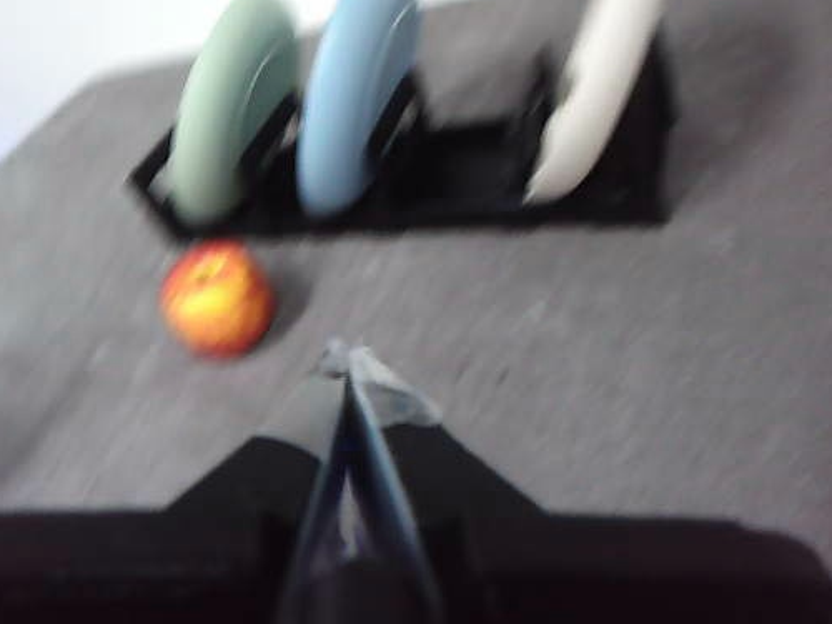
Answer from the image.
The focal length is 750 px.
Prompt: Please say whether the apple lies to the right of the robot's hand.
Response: No

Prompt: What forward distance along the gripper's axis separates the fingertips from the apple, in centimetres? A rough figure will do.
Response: 31

